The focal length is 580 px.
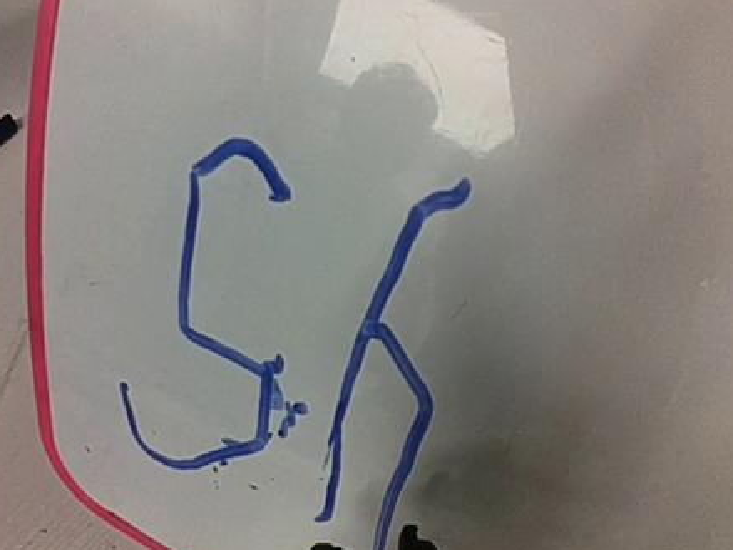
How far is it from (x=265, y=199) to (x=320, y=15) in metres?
0.037

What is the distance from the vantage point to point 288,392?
0.127 meters

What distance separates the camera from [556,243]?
96mm

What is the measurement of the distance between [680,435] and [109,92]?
141mm

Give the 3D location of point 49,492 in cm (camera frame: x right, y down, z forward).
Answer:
(-12.4, 8.5, 19.2)

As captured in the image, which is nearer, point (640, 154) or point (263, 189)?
point (640, 154)

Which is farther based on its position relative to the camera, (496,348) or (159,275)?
(159,275)

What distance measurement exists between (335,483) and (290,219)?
0.216 feet

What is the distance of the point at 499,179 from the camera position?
9.5cm

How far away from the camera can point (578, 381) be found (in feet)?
0.342

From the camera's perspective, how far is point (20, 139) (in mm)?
288

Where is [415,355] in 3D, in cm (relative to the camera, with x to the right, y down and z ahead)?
(1.0, 1.6, 11.3)

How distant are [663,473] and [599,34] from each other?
88mm

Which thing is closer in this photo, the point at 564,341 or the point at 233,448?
the point at 564,341

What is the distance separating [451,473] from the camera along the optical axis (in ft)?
0.399

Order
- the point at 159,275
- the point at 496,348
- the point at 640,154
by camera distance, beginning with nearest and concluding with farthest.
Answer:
the point at 640,154
the point at 496,348
the point at 159,275

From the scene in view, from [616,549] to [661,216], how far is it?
80mm

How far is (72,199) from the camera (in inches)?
5.08

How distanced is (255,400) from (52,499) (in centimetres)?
12.7

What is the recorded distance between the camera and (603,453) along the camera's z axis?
0.108 meters

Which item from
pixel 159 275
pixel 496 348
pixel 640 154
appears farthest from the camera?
pixel 159 275

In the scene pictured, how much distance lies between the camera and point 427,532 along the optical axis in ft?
0.427

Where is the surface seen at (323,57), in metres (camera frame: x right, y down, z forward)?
(-0.008, -0.039, 0.097)
